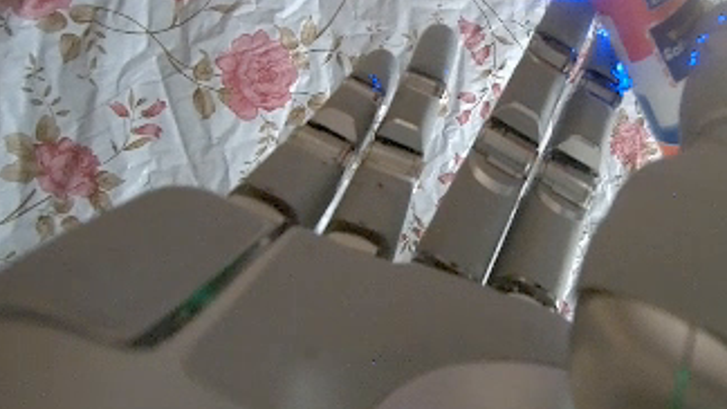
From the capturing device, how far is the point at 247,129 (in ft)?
1.921

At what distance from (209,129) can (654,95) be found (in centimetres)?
52.0

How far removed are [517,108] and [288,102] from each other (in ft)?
1.596

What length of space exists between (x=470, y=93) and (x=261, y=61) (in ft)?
0.764

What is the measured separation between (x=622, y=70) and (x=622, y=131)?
557 millimetres

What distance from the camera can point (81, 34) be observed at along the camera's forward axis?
547 mm

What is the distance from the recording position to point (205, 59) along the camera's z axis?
56.1 centimetres

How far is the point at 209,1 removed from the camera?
54.7cm

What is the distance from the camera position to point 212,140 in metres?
0.584

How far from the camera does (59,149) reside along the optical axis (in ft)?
1.884

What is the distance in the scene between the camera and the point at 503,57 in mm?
576

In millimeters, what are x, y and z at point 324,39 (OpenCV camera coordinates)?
(-39, -172, 575)

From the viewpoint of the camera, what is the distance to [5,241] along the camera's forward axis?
1.948 feet

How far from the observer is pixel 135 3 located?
1.789ft

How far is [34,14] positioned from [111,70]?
7.0 cm

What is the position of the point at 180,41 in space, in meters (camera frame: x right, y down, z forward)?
(-0.175, -0.155, 0.557)

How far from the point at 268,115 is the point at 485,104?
0.813ft

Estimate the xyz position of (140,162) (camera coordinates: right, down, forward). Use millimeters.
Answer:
(-215, -44, 586)
